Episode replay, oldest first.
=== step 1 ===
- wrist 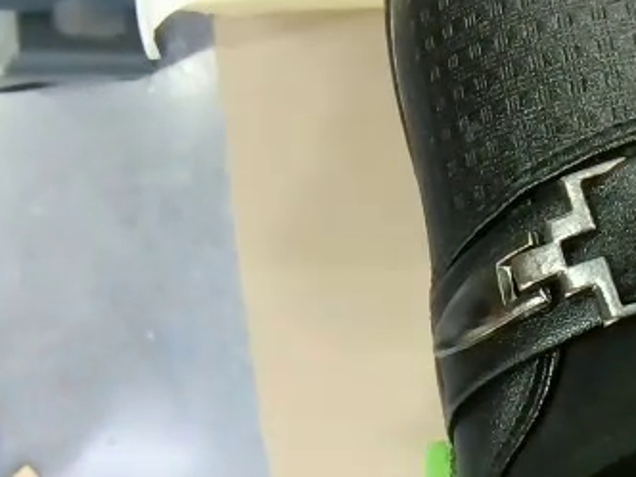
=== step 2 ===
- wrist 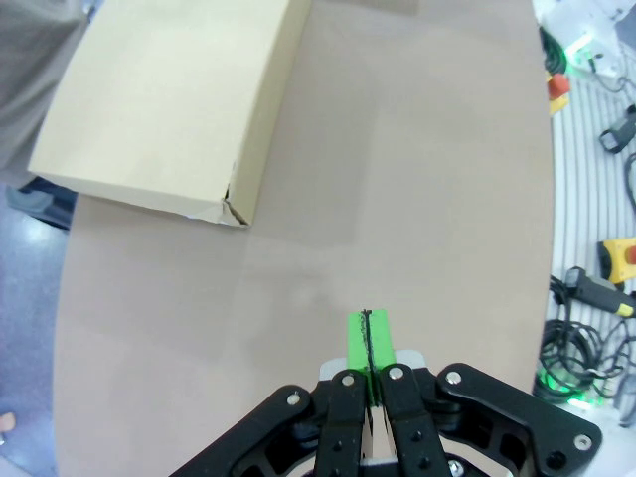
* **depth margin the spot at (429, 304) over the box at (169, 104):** 12.0 cm
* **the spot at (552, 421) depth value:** 7.5 cm
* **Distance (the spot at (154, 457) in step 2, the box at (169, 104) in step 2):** 38.1 cm
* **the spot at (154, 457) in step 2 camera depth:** 34.5 cm
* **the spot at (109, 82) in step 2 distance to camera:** 25.8 cm
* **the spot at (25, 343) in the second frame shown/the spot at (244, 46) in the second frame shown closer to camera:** The spot at (244, 46) in the second frame shown
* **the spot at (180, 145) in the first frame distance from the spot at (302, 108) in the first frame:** 100.4 cm
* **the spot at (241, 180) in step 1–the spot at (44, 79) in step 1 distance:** 82.0 cm
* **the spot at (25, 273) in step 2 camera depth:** 119.2 cm
